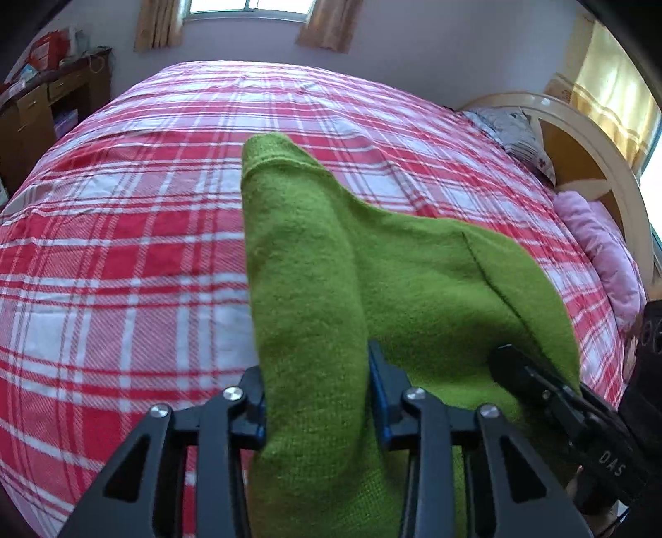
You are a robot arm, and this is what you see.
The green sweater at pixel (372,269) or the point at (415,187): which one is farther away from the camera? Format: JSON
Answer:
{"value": "point at (415,187)"}
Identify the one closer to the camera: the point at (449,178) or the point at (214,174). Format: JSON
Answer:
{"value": "point at (214,174)"}
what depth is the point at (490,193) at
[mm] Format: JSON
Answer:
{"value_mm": 416}
